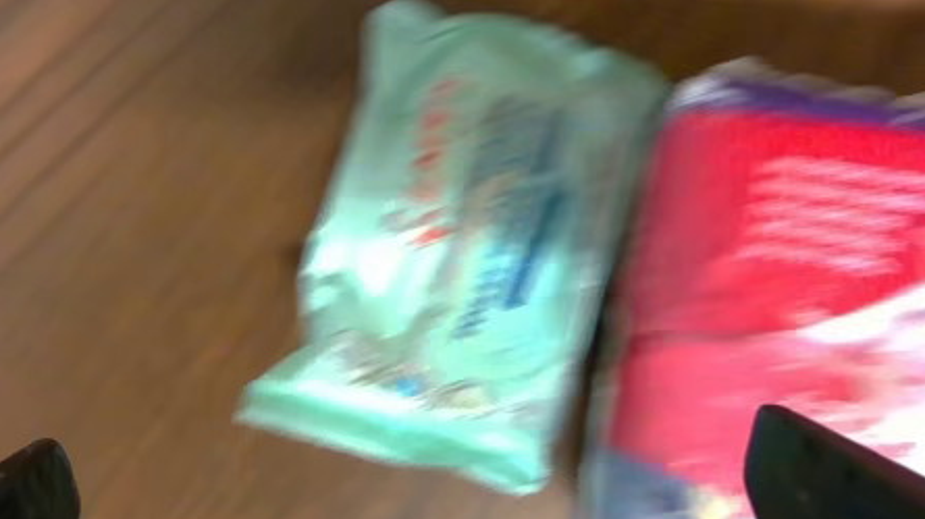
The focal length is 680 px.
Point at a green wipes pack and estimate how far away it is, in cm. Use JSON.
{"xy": [460, 252], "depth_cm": 16.6}
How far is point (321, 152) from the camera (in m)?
0.210
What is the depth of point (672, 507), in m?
0.138
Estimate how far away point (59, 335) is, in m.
0.231
